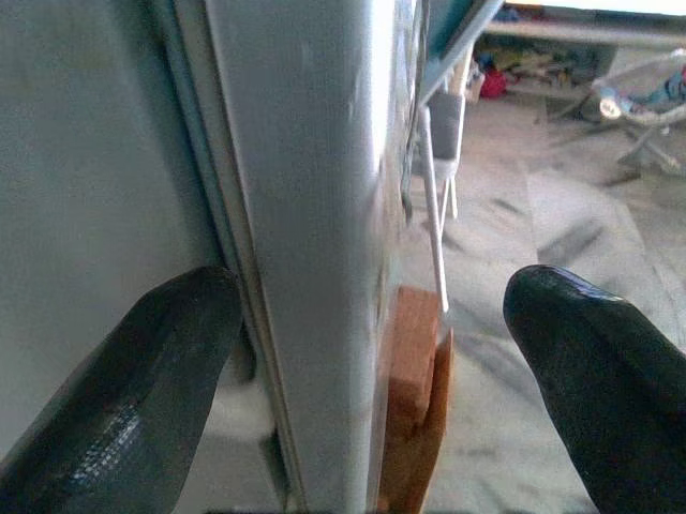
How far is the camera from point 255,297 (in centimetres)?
10.1

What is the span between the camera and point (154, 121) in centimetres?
7.2

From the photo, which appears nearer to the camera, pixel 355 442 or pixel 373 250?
pixel 373 250

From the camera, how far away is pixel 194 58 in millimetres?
66

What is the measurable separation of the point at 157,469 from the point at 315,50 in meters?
0.065

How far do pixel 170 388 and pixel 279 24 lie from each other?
0.057m

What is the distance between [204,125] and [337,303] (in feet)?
0.152

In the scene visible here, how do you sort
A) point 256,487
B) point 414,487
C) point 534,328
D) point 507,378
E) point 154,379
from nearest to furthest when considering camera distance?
point 154,379
point 534,328
point 256,487
point 414,487
point 507,378

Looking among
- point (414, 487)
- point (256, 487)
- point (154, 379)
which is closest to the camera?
point (154, 379)

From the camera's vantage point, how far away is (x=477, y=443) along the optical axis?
84.7cm

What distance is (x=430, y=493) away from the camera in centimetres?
78.4

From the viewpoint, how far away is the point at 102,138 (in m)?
0.073

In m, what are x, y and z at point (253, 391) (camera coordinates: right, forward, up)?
(-0.027, 0.130, -0.040)

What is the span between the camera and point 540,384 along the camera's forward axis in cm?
9.0

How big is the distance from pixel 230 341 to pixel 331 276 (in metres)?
0.024

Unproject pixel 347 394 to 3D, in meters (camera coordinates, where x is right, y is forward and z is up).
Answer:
(0.001, 0.126, -0.040)

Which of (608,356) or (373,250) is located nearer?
(608,356)

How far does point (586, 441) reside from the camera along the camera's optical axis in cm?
7.0

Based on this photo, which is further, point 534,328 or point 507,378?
point 507,378

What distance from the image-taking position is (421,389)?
2.391 ft

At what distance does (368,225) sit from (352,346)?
0.123ft

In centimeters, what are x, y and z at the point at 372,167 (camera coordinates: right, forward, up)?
(0.5, 7.9, 1.6)

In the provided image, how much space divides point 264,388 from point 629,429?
0.093 metres
